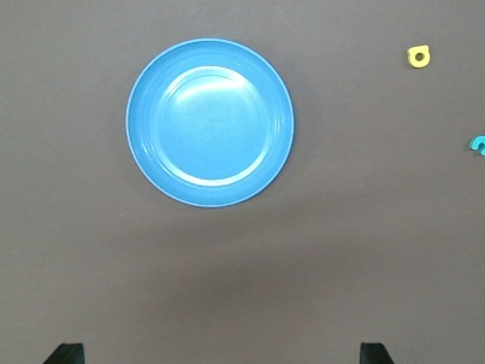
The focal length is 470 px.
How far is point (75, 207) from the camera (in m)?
0.583
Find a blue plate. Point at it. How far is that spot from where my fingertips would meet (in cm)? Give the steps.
Where the fingertips would meet: pixel (223, 353), depth ≈ 16.4 cm
Blue plate: pixel (210, 117), depth ≈ 56.2 cm
Ahead = object depth - fingertip depth = 56.2 - 16.4 = 39.8 cm
Right of the fingertips ≈ -4.1 cm
Down from the fingertips ≈ -13.3 cm
Distance = √(ahead² + right² + down²) = √(39.8² + (-4.1)² + (-13.3)²) = 42.2 cm
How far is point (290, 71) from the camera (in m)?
0.564
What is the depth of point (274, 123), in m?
0.561
